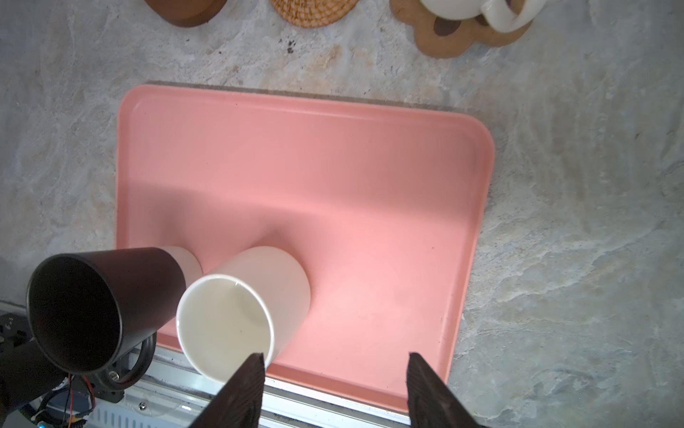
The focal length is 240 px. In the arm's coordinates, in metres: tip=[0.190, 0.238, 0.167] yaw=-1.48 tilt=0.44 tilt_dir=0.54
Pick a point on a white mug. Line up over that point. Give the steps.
White mug: pixel (502, 18)
Going straight down, the gripper lands at: (357, 270)
Error right in the picture ≈ 0.111 m
Error up in the picture ≈ 0.193 m
Picture right, in the arm's axes = (cos(yaw), sin(yaw)) = (cos(-1.48), sin(-1.48)) = (0.091, -0.996)
Picture up, in the arm's axes = (-sin(yaw), cos(yaw)) = (0.996, 0.091)
Move = error right * picture right + error up * picture up = 0.111 * (0.091, -0.996) + 0.193 * (0.996, 0.091) = (0.202, -0.093) m
New position = tip + move = (0.190, 0.238) + (0.202, -0.093) = (0.392, 0.145) m
Length of the move = sqrt(0.202^2 + (-0.093)^2) = 0.222 m
Lined up to begin with (within 0.02 m)? 0.222 >= 0.02, so no
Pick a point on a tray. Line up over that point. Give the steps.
Tray: pixel (350, 184)
Going straight down, the gripper lands at: (357, 270)
Error right in the picture ≈ -0.007 m
Error up in the picture ≈ 0.082 m
Picture right, in the arm's axes = (cos(yaw), sin(yaw)) = (cos(-1.48), sin(-1.48)) = (0.091, -0.996)
Picture up, in the arm's axes = (-sin(yaw), cos(yaw)) = (0.996, 0.091)
Move = error right * picture right + error up * picture up = -0.007 * (0.091, -0.996) + 0.082 * (0.996, 0.091) = (0.081, 0.014) m
New position = tip + move = (0.190, 0.238) + (0.081, 0.014) = (0.271, 0.252) m
Length of the move = sqrt(0.081^2 + 0.014^2) = 0.082 m
Lined up to begin with (within 0.02 m)? 0.082 >= 0.02, so no
